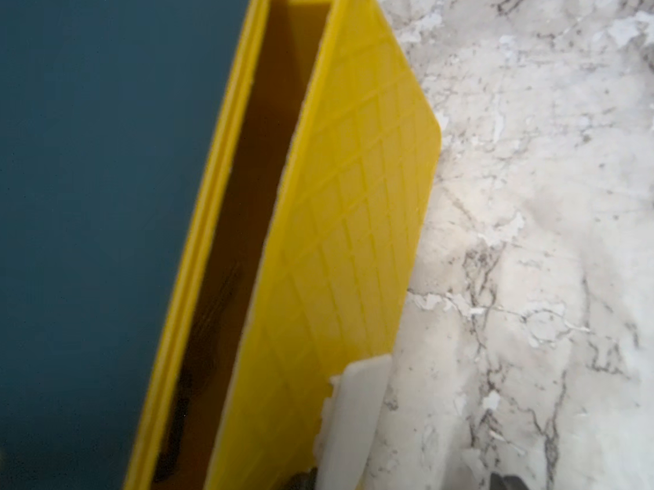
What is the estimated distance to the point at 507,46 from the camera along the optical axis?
13.2 centimetres

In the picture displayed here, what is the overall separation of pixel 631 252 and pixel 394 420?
0.091 meters

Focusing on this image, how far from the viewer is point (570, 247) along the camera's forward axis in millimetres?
110

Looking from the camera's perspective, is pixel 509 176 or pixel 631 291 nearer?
pixel 631 291

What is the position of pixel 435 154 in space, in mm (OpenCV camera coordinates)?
(38, -29, 132)

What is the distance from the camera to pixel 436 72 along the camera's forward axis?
0.471 feet

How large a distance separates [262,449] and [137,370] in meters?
0.027

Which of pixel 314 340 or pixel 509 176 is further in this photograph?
pixel 509 176

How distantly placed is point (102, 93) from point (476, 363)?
0.366 feet

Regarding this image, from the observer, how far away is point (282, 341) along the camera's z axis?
0.080 metres

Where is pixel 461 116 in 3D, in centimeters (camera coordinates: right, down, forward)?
(4.9, -4.3, 13.6)

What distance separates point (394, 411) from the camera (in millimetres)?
130

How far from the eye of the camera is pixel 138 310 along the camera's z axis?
7.0 centimetres

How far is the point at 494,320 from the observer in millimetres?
118

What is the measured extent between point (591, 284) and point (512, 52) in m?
0.080

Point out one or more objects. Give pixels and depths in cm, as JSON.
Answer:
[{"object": "white handle", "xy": [352, 438], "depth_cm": 10.3}]

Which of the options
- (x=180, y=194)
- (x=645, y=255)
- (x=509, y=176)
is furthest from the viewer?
(x=509, y=176)

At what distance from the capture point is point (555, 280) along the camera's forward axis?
4.35 inches
